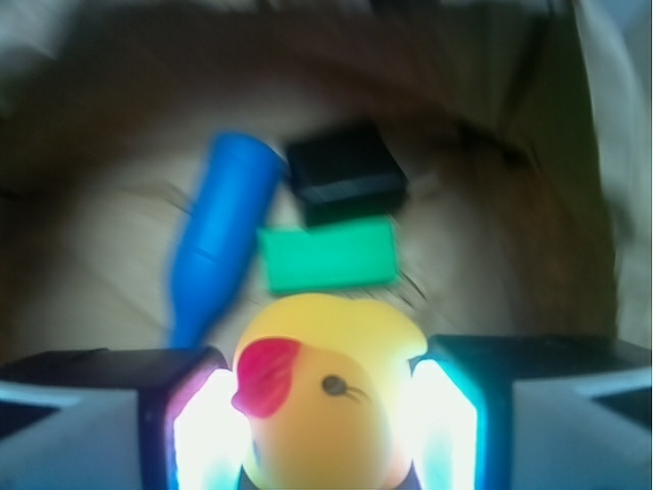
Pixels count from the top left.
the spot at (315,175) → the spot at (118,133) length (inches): 4.2
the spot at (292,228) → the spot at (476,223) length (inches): 3.7
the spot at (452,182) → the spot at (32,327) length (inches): 9.0
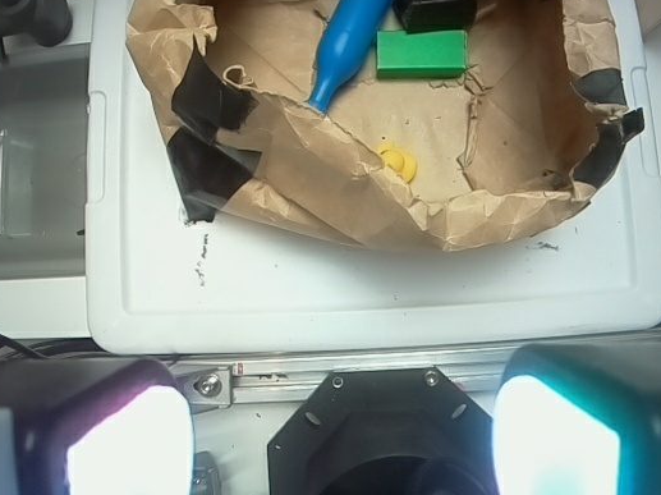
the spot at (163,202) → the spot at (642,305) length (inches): 13.6
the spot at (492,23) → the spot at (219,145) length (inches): 8.9
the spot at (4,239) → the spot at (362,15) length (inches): 12.8
